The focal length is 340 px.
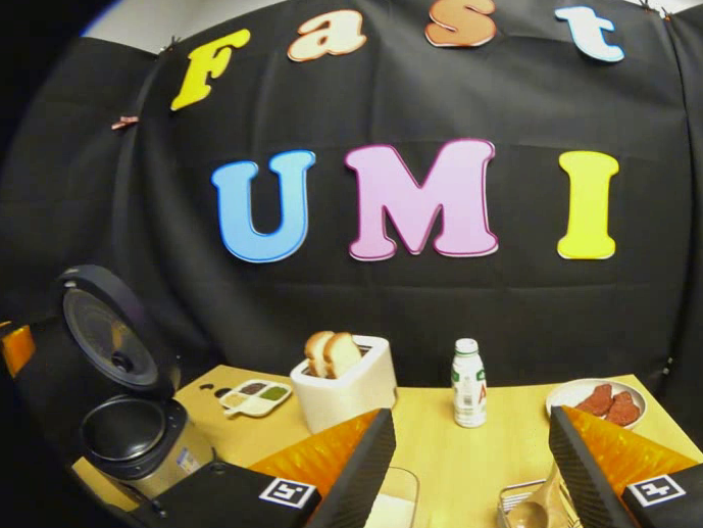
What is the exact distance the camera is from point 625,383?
1.626 feet

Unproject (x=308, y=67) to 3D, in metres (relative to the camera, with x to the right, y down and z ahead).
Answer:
(-0.190, -0.643, 0.825)

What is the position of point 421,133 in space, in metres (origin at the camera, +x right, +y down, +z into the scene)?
(0.154, -0.371, 0.752)

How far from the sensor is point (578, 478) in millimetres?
68

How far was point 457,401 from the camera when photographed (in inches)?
20.70

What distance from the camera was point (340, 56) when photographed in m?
0.797

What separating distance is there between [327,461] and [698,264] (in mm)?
1047

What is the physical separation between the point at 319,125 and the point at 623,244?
89.6 cm

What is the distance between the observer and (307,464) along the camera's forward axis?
9.6cm

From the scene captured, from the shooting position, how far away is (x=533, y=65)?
2.126ft

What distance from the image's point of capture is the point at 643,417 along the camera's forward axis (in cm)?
35.8

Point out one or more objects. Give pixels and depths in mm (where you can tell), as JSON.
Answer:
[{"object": "table", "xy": [460, 472], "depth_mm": 407}, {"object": "clear rice container", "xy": [391, 521]}, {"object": "small bottle", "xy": [468, 385], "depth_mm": 507}, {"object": "white toaster", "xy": [346, 386], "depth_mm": 512}, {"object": "open rice cooker", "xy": [136, 436]}, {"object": "sauce dish", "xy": [256, 395], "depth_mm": 723}]

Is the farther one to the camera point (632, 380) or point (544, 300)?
point (544, 300)

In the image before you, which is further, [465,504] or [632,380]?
[632,380]

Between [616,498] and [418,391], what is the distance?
2.359 feet

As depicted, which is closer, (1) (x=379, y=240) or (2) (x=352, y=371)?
(2) (x=352, y=371)

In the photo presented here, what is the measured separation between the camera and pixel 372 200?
801 mm

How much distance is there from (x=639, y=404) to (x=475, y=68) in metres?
0.995
